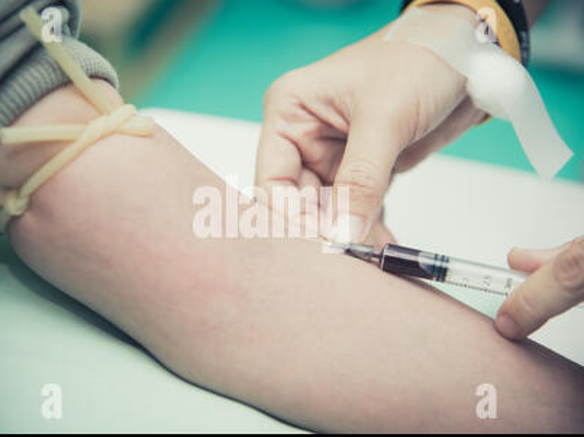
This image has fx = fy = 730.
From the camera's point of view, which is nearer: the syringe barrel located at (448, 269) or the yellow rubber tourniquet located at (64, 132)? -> the yellow rubber tourniquet
